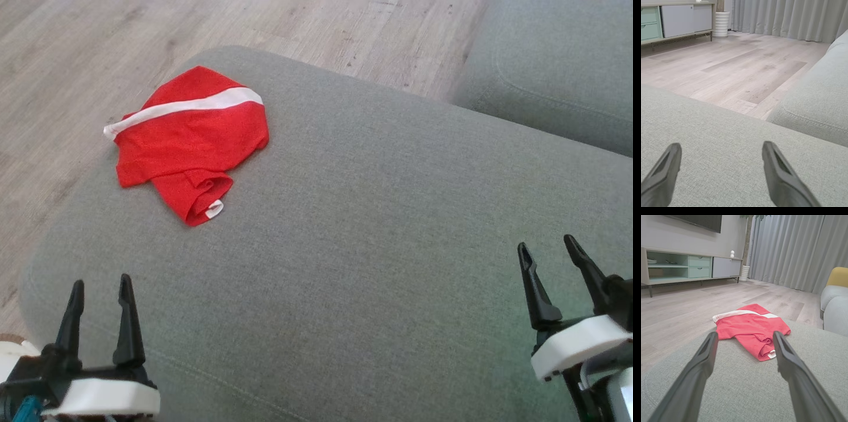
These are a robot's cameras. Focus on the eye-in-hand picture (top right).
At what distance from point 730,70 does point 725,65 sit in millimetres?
159

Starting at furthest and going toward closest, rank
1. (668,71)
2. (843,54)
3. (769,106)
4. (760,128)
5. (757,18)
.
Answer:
(757,18) → (668,71) → (769,106) → (843,54) → (760,128)

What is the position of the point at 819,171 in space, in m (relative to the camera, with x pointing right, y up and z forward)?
(0.101, -0.092, 0.274)

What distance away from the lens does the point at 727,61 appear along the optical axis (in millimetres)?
2143

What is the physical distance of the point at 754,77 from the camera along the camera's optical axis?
175.6 cm

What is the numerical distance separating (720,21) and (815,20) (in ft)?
4.718

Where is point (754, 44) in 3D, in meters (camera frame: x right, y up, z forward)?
(0.132, 0.825, 3.020)

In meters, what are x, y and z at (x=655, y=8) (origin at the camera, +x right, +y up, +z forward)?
(-0.916, 0.969, 2.081)

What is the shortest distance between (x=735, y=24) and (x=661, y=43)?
1679mm

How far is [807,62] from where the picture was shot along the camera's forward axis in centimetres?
229.9

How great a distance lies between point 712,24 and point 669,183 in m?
3.160

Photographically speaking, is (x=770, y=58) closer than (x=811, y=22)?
Yes

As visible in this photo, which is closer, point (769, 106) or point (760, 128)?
point (760, 128)

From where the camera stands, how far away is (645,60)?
204.1 centimetres

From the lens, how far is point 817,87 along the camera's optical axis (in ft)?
2.079

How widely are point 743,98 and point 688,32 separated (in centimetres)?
163.7

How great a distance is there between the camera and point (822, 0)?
3229 mm

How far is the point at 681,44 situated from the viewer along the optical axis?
9.052 feet

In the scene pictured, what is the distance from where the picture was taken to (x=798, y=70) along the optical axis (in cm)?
201.4

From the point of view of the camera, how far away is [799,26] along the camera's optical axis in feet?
11.410

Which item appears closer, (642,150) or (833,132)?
(642,150)

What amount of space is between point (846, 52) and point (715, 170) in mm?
1069

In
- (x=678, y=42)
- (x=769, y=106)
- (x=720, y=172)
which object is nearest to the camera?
(x=720, y=172)
